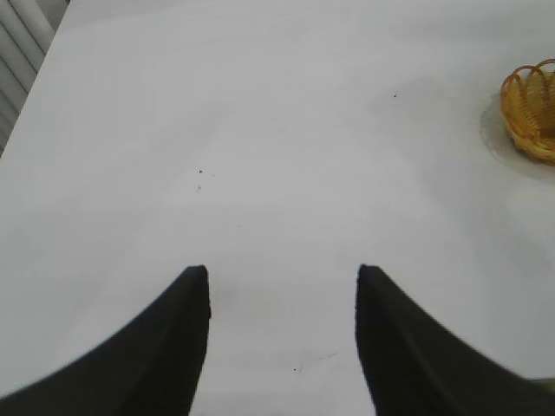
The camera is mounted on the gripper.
[request] Let me know the depth of the spot at (x=280, y=63).
[reply] Roughly 54.0 cm
[request] Estimate the camera's range to the spot at (x=524, y=62).
[reply] Roughly 51.5 cm
[request] Please tell me the depth of the spot at (x=40, y=111) as seen from the camera.
[reply] Roughly 51.1 cm
[request] How far does the spot at (x=83, y=237) lie from the point of view of this shot?
[reply] Roughly 41.4 cm
[request] Could you estimate how far the spot at (x=318, y=35) is from the camera?
[reply] Roughly 56.7 cm
[request] How far does the spot at (x=179, y=381) lie from the point of view of this shot?
[reply] Roughly 9.3 cm
[request] I need the actual distance from the spot at (x=318, y=35) to the spot at (x=40, y=111), not the on-screen one.
[reply] Roughly 34.2 cm
[request] Estimate the camera's range to the spot at (x=164, y=389).
[reply] Roughly 8.2 cm
